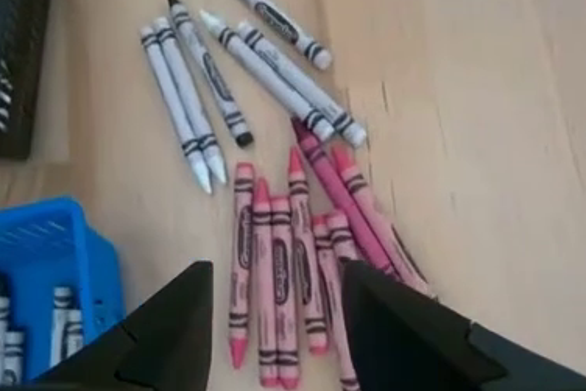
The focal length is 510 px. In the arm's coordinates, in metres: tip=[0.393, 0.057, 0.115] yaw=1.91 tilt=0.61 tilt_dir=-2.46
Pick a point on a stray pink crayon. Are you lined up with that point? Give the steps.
Stray pink crayon: at (306, 257)
Going straight down, the gripper lands at: (318, 288)
Error right in the image ≈ -0.005 m
Error up in the image ≈ 0.013 m
Image right, in the arm's axes = (cos(yaw), sin(yaw)) = (cos(1.91), sin(1.91)) = (-0.333, 0.943)
Image up, in the arm's axes = (-sin(yaw), cos(yaw)) = (-0.943, -0.333)
Move = error right × image right + error up × image up = -0.005 × (-0.333, 0.943) + 0.013 × (-0.943, -0.333) = (-0.011, -0.009) m
New position = tip + move = (0.393, 0.057) + (-0.011, -0.009) = (0.382, 0.048) m
Distance to move = √((-0.011)² + (-0.009)²) = 0.014 m
Lined up (within 0.02 m)? 0.014 < 0.02, so yes
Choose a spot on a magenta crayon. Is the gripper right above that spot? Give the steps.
Magenta crayon: at (289, 360)
Going straight down, the gripper lands at: (318, 288)
Error right in the image ≈ -0.014 m
Error up in the image ≈ -0.030 m
Image right, in the arm's axes = (cos(yaw), sin(yaw)) = (cos(1.91), sin(1.91)) = (-0.333, 0.943)
Image up, in the arm's axes = (-sin(yaw), cos(yaw)) = (-0.943, -0.333)
Move = error right × image right + error up × image up = -0.014 × (-0.333, 0.943) + (-0.030) × (-0.943, -0.333) = (0.033, -0.003) m
New position = tip + move = (0.393, 0.057) + (0.033, -0.003) = (0.426, 0.054) m
Distance to move = √(0.033² + (-0.003)²) = 0.033 m
Lined up (within 0.02 m)? 0.033 ≥ 0.02, so no
